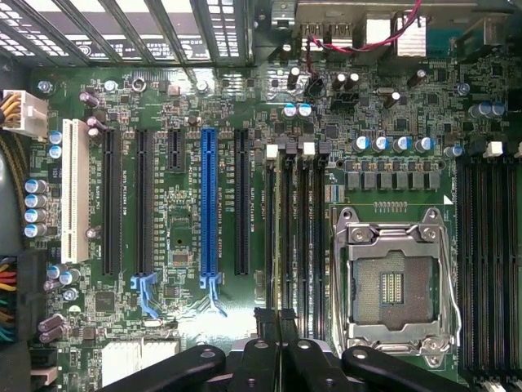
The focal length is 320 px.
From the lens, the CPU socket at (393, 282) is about 20 cm away.
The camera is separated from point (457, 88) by 21 cm.
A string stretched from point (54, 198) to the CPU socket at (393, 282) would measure 22 cm.
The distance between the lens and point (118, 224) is 20 cm.
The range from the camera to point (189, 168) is 21 cm.
